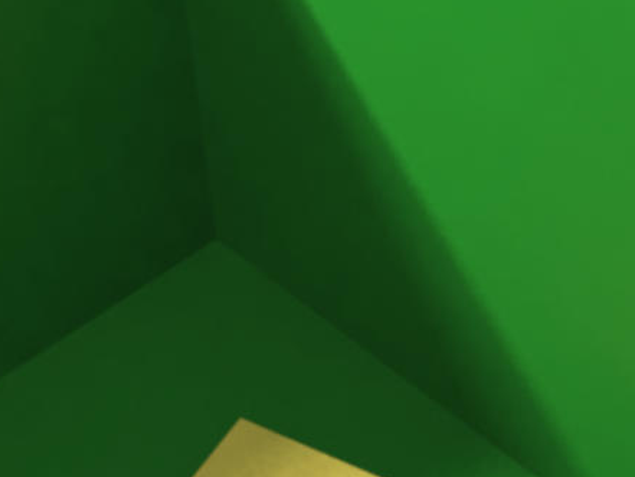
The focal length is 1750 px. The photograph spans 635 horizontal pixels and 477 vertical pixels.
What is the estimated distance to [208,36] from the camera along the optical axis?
613 millimetres

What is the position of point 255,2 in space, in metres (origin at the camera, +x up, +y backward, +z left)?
(0.078, -0.577, 0.020)

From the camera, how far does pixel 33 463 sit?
2.008 feet

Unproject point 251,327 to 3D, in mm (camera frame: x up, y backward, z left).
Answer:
(-33, -655, 25)

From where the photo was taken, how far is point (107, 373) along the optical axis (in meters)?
0.642

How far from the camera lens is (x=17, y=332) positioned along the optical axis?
637 millimetres

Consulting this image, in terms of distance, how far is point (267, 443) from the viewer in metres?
0.566

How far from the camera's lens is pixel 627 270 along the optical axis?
499mm

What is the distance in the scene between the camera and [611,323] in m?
0.518

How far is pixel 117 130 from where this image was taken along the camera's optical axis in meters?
0.621

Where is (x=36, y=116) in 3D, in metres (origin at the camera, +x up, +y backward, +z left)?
(0.042, -0.590, 0.096)

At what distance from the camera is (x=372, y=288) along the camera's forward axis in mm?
616
